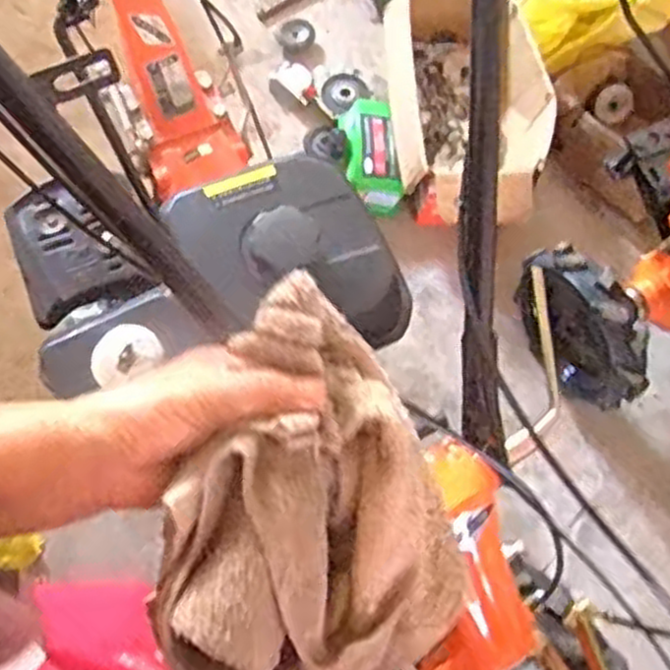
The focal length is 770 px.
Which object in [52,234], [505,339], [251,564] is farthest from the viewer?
[505,339]

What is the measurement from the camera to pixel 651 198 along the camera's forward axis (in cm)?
128.5

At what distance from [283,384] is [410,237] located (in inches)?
49.67

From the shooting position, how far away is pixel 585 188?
5.610ft

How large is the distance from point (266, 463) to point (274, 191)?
0.488 m

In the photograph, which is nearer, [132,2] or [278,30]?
[132,2]

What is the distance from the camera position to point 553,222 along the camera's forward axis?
5.766 feet

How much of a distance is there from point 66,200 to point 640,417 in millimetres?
1231

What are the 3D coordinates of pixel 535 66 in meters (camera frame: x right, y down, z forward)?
(0.425, -0.569, 1.618)

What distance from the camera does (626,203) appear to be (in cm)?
167.5

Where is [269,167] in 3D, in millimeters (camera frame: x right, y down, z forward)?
(-72, -184, 835)

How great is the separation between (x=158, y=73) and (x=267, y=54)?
0.801 m

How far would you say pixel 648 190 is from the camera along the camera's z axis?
4.240 ft

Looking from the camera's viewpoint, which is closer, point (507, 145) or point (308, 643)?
point (308, 643)

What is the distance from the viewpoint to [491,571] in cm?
71.2

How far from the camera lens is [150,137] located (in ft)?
3.320

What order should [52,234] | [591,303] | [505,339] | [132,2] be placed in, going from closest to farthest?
[52,234] → [132,2] → [591,303] → [505,339]

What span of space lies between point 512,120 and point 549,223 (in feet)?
0.823

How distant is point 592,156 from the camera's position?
1663 mm

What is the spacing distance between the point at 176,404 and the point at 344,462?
9.0 centimetres

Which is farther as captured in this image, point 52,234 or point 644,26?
point 644,26

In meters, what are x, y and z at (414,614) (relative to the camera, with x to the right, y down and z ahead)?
(0.045, 0.157, 0.454)

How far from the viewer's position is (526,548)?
1367 millimetres
